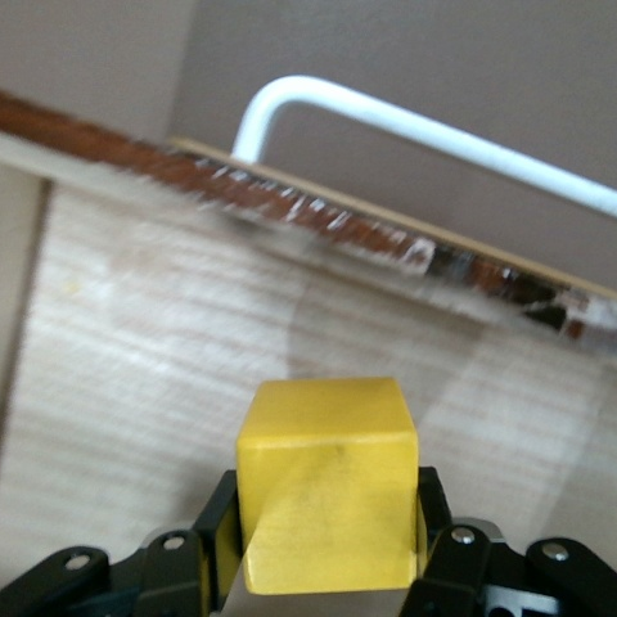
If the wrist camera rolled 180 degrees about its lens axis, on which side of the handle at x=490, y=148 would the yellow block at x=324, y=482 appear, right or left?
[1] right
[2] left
1
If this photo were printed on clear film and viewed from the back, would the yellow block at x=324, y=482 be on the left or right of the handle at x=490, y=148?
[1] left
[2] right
2
